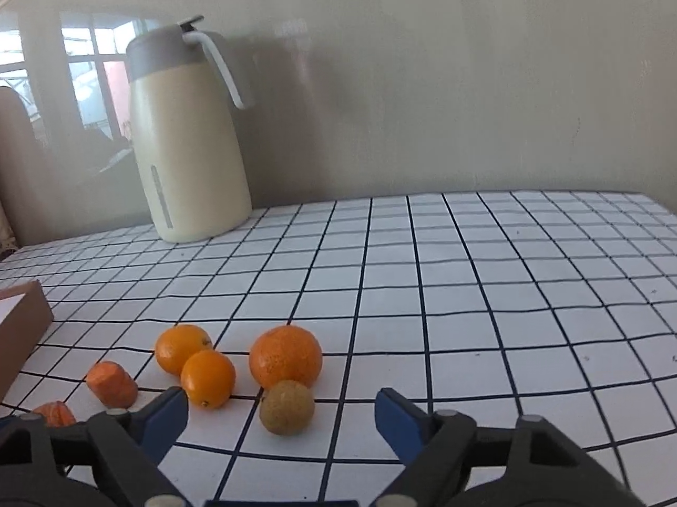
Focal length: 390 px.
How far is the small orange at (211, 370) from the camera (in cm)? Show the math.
True size: about 3.1 cm
Edge pixels: (195, 403), (220, 353)
Apparent size = sqrt((220 - 195)^2 + (403 - 353)^2) = 56 px
Depth = focal length * true size / apparent size = 390 * 3.1 / 56 = 21.6 cm
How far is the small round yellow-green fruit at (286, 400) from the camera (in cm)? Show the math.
True size: about 2.7 cm
Edge pixels: (286, 380), (286, 435)
Apparent size = 435 - 380 = 55 px
Depth = focal length * true size / apparent size = 390 * 2.7 / 55 = 19.1 cm
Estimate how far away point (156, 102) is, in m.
0.391
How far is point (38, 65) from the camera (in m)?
0.523
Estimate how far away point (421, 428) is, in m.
0.093
